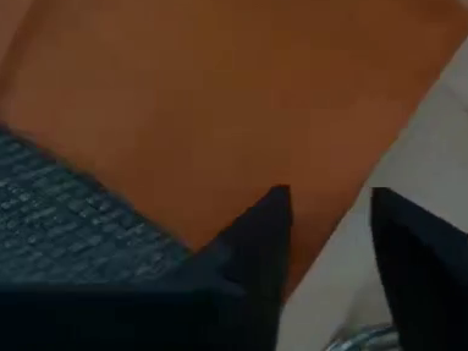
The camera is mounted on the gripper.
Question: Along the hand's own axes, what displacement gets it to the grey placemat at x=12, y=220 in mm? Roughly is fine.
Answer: 124 mm left, 33 mm down, 41 mm forward.

